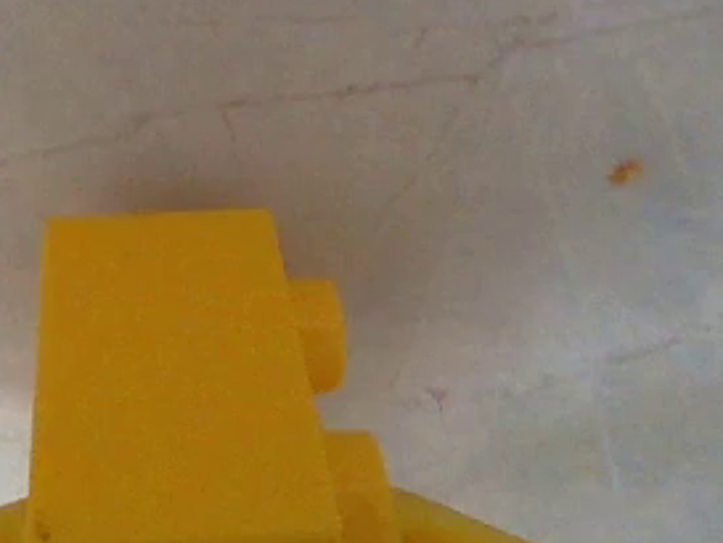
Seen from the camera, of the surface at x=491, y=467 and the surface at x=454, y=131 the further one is the surface at x=491, y=467.
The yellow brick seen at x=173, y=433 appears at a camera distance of 71 millimeters.
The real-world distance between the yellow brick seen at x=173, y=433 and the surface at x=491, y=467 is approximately 59 millimeters.
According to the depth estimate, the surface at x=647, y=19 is 85 millimeters from the camera.
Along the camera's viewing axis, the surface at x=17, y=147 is 87 millimeters out.
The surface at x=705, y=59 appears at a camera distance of 88 millimeters.
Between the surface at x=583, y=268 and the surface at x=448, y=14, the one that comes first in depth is the surface at x=448, y=14.
